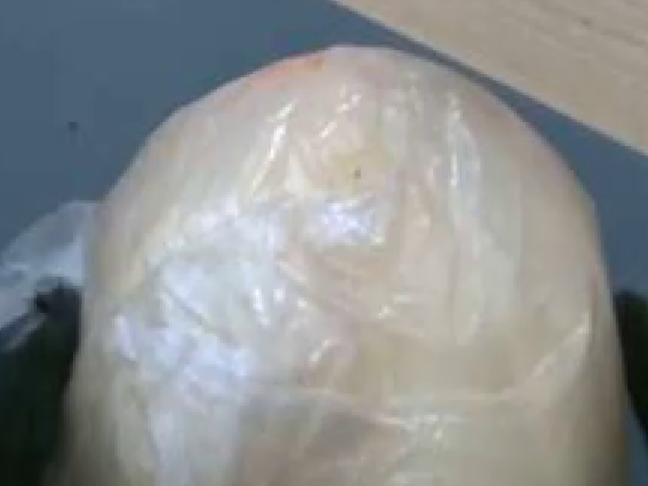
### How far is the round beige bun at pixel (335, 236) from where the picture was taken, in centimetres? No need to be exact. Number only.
10

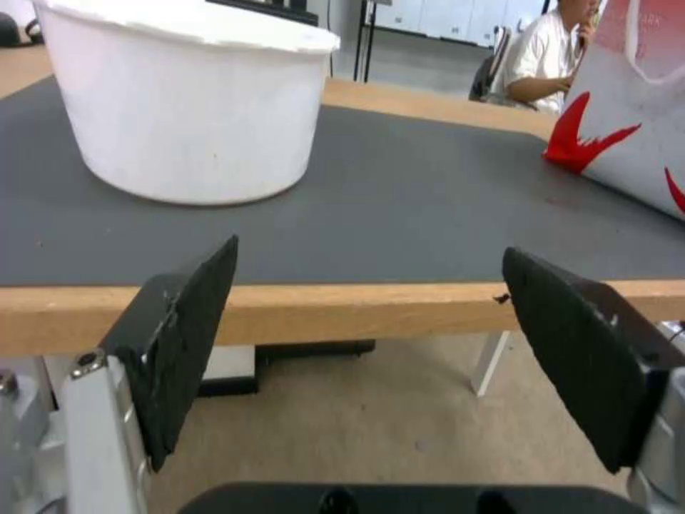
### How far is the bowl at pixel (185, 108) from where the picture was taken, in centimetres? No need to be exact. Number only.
23

